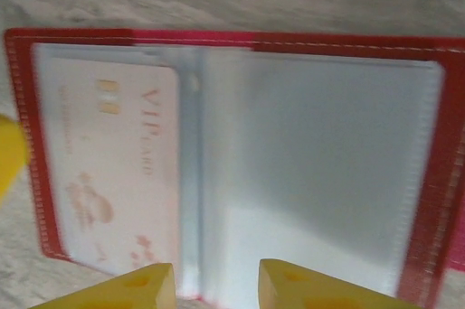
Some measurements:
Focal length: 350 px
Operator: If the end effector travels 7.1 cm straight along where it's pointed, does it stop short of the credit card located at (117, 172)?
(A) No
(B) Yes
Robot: (A)
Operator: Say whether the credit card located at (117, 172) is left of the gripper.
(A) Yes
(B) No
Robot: (A)
